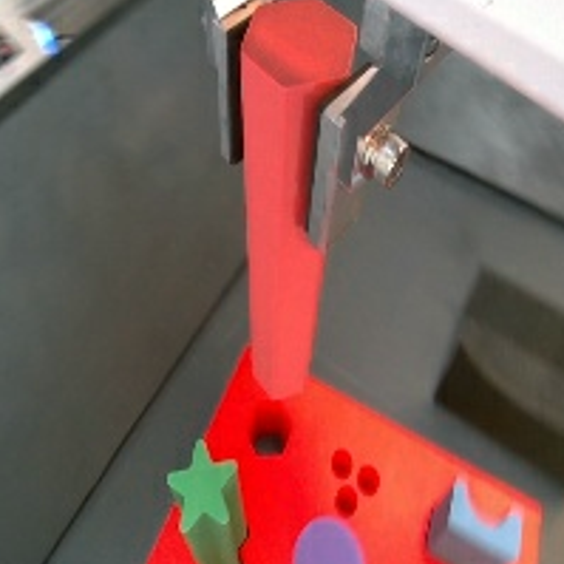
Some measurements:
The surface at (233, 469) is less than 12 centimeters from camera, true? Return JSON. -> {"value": false}
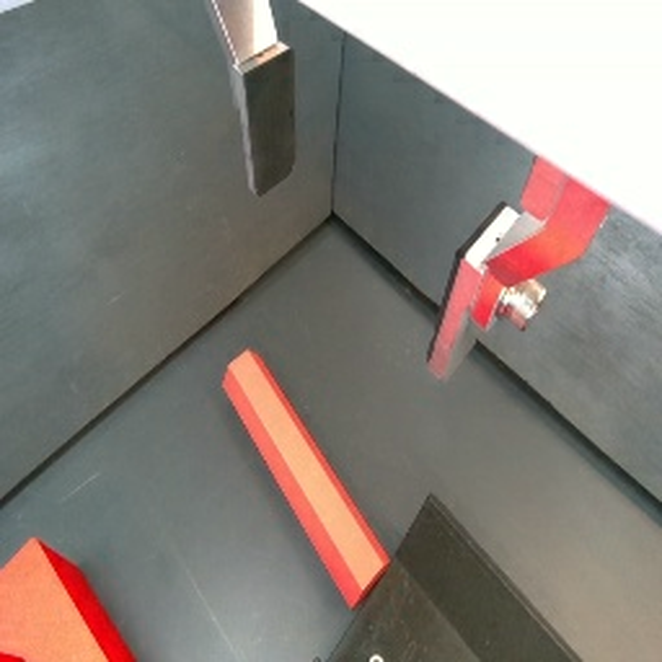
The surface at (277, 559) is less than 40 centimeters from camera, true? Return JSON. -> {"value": true}
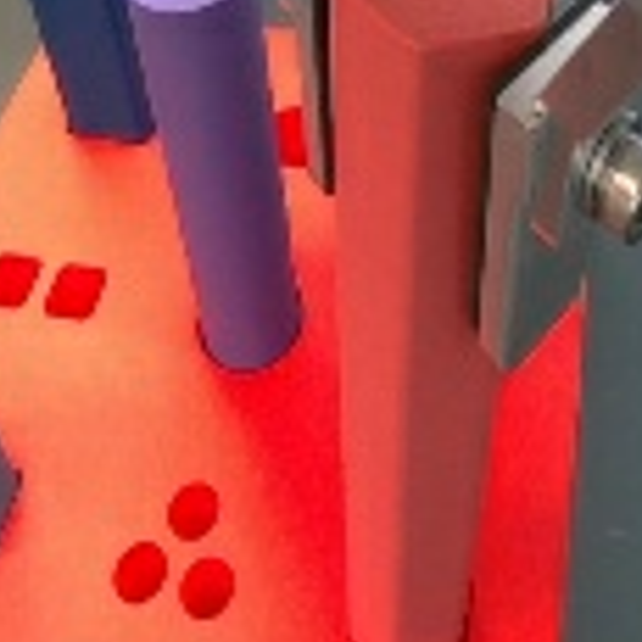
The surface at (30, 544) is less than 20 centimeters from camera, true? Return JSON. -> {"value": false}
